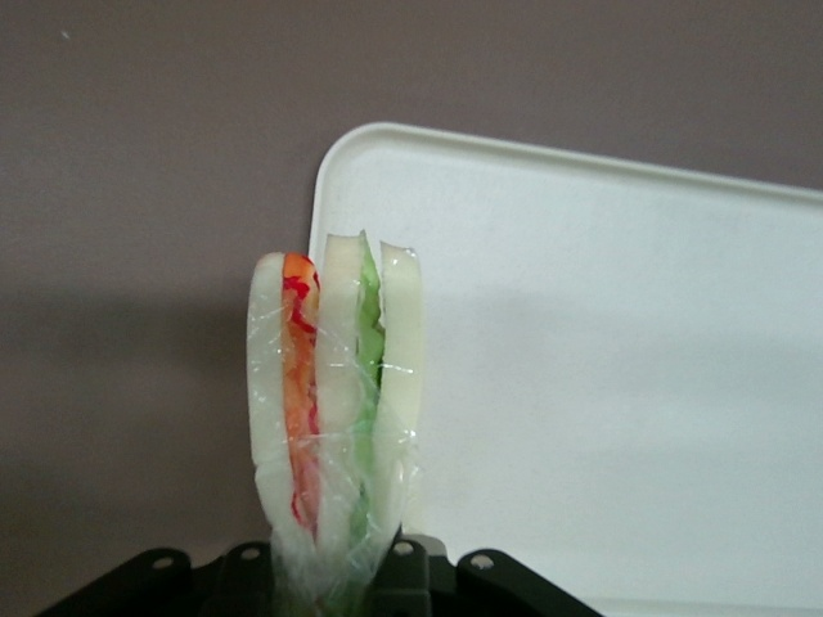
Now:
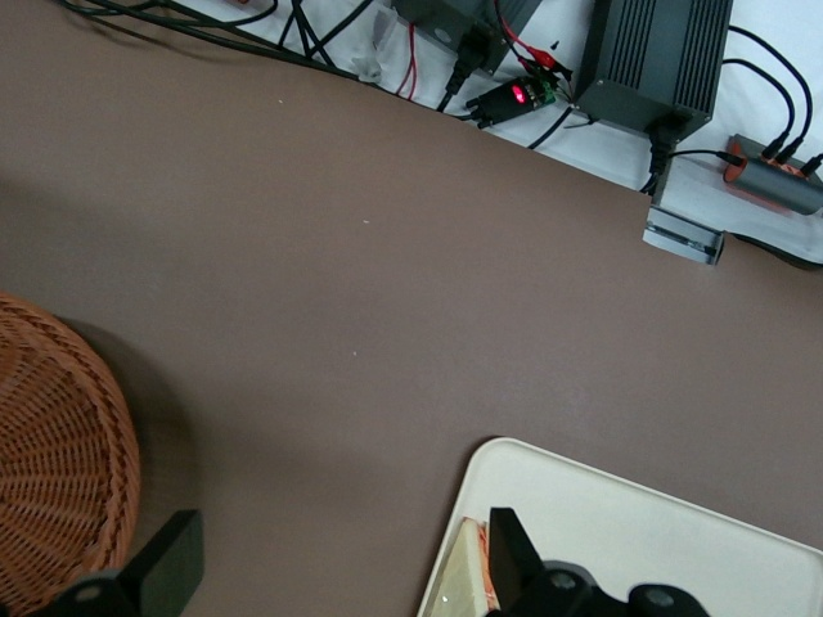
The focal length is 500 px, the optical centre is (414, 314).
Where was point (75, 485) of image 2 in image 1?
out of view
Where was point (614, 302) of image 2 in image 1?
out of view
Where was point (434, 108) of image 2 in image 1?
out of view
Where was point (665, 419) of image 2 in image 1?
[651, 51]
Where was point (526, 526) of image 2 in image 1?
[441, 272]
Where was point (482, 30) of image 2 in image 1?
out of view
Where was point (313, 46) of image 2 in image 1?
out of view
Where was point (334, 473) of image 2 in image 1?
[93, 254]
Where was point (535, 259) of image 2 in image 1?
out of view
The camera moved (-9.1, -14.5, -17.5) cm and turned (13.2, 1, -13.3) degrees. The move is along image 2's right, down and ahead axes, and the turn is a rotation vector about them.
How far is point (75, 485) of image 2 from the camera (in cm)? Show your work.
In image 1: out of view, so can't triangulate
Depth by eye ≈ 38.2 cm
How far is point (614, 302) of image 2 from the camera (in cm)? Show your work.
In image 1: out of view, so can't triangulate
Depth by eye ≈ 47.6 cm
